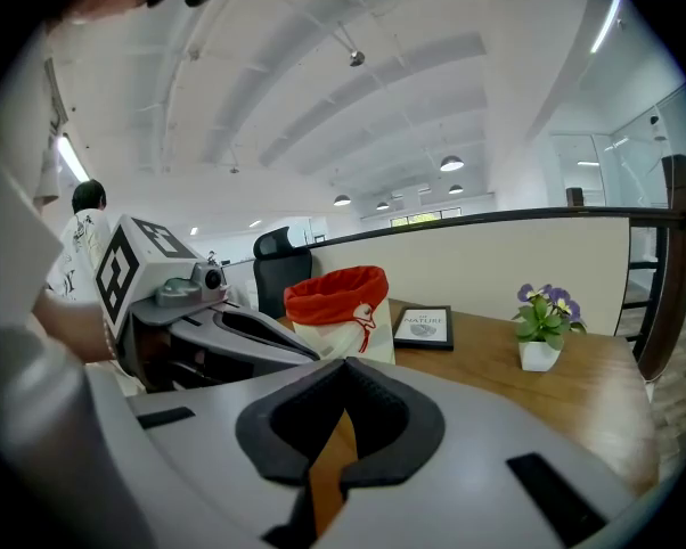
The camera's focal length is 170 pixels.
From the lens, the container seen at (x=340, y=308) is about 0.7 feet away.
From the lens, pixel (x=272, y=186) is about 15.4 feet away.
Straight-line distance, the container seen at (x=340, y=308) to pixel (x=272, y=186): 18.6 feet.
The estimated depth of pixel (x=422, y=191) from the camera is 17.9 feet.
